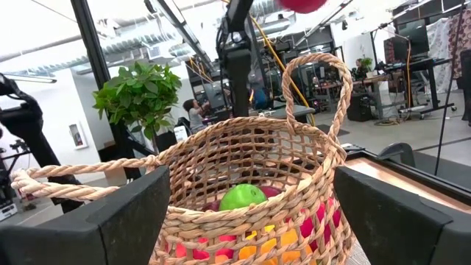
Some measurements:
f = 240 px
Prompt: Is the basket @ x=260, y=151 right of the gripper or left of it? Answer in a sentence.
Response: It's right for the basket.

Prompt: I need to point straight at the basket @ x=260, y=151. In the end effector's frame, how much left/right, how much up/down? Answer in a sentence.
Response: Move the gripper 4.0 cm right and 14.0 cm down.

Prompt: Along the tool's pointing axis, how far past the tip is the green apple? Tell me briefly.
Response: About 22.9 cm.

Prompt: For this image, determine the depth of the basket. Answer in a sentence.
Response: The camera is 46.8 cm from the basket.

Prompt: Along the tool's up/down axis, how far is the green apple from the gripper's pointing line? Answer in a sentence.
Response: Shift 17.1 cm down to line up.

